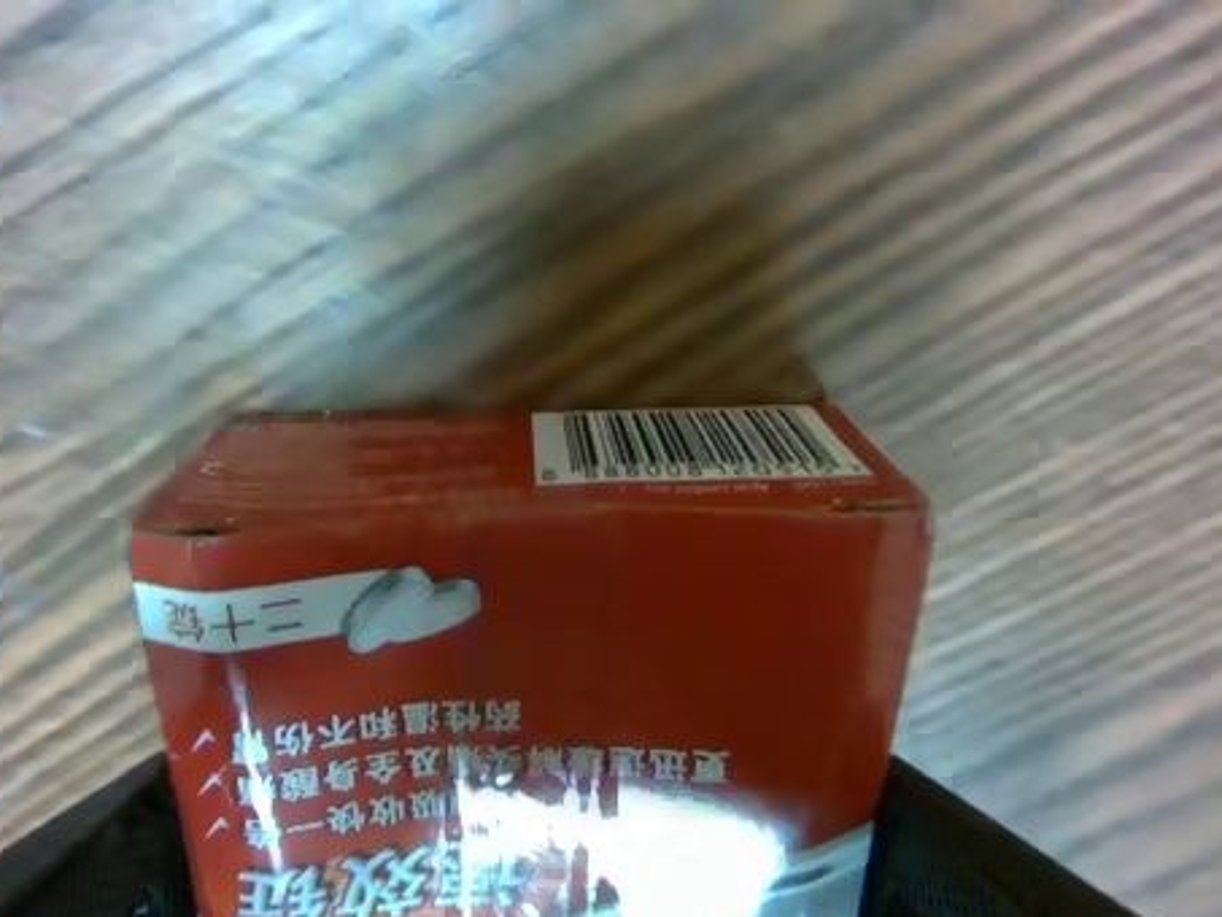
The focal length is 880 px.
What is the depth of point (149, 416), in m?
0.10
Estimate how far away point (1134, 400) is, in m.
0.10
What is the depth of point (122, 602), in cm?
11.1
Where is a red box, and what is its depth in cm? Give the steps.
Pixel: (535, 648)
Edge pixels: (155, 686), (902, 686)
Size in the image = 902 − 155 = 747 px
Real size ≈ 6.4 cm
Depth = focal length × real size / size in the image = 880 × 6.4 / 747 = 7.5 cm
